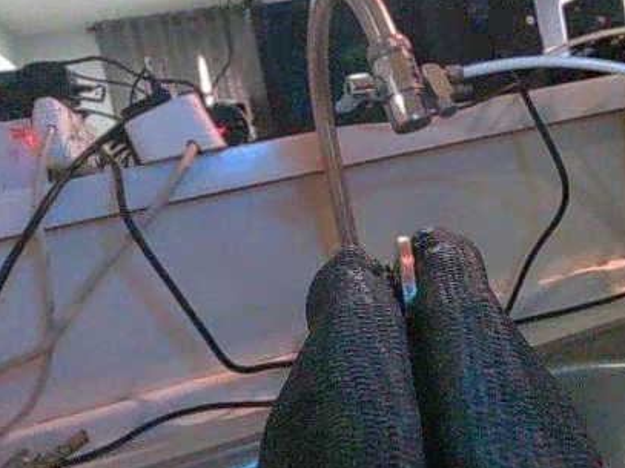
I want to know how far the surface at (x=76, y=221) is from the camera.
50.9 centimetres.

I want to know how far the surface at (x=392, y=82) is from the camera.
34.8 centimetres.

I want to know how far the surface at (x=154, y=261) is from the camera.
46.0 centimetres.

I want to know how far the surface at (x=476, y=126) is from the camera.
58.1 centimetres.

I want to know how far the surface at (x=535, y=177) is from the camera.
61.3 centimetres.

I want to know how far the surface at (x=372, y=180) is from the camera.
57.5 centimetres.

